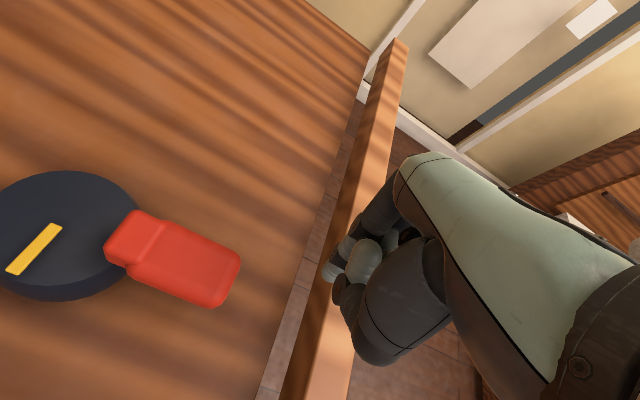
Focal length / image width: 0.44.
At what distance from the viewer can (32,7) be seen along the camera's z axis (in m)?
0.238

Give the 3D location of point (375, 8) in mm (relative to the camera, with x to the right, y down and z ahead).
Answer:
(322, -1112, 1696)

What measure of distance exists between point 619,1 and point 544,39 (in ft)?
1.050

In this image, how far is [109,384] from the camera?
16.6cm

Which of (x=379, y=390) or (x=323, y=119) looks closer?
(x=323, y=119)

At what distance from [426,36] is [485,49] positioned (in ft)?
1.193

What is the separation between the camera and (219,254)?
16.3cm

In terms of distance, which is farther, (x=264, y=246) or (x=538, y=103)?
(x=538, y=103)

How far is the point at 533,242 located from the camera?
0.070 meters

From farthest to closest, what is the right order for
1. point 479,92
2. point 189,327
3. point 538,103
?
point 479,92 > point 538,103 > point 189,327

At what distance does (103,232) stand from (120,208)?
17 mm

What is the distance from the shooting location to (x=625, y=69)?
160.8 cm

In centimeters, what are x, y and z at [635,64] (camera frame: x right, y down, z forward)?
(170.5, -73.2, 157.9)

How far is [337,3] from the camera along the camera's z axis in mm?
1728

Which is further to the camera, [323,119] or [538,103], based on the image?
[538,103]

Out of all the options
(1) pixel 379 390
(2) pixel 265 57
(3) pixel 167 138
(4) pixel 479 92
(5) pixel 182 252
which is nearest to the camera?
(5) pixel 182 252

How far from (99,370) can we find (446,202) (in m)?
0.206

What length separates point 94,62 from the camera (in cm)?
24.4

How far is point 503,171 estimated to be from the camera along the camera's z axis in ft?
7.704

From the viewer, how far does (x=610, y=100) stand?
174.6cm

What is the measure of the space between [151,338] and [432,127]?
251.4cm

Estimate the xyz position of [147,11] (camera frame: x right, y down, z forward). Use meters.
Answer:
(-0.174, -0.190, 0.294)

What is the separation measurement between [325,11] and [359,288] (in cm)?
202.4
